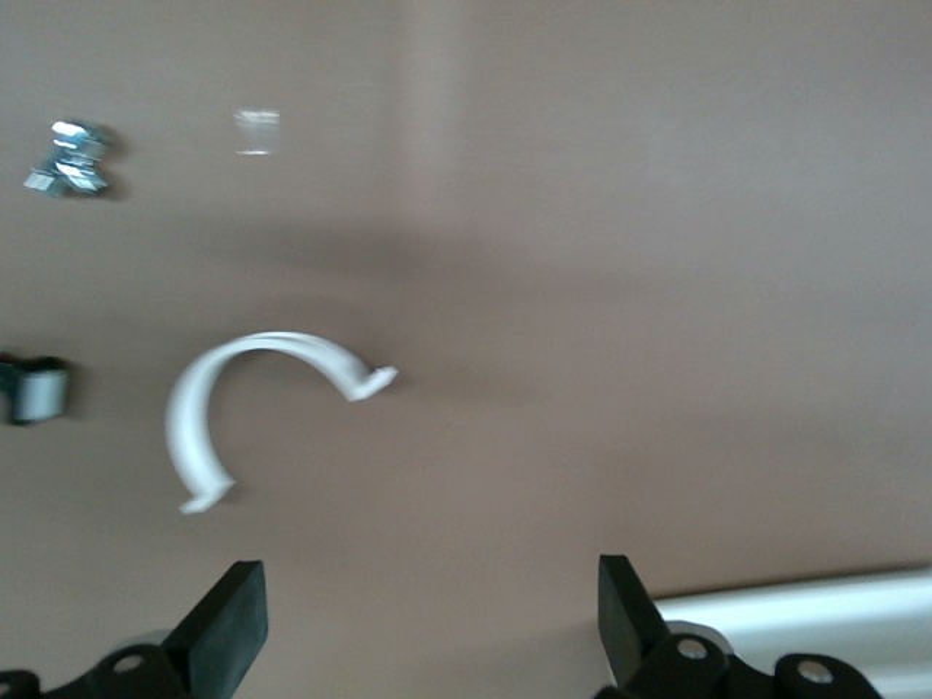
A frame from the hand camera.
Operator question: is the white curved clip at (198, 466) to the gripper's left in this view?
yes

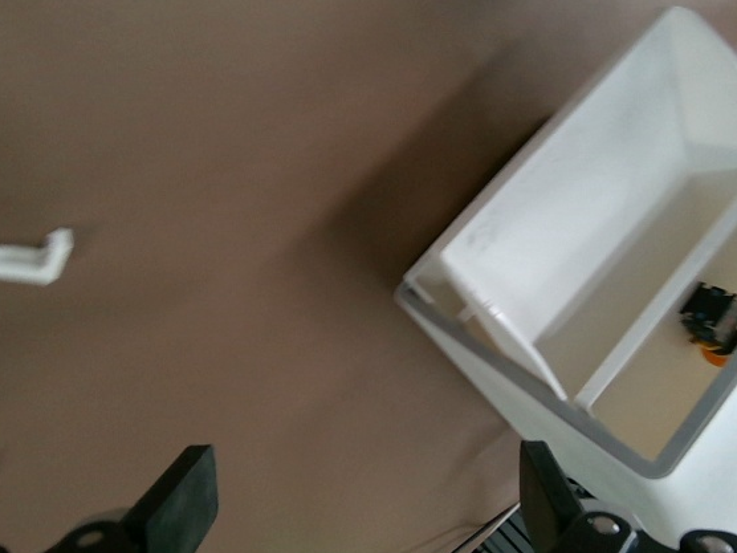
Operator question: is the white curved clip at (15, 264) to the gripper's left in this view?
yes

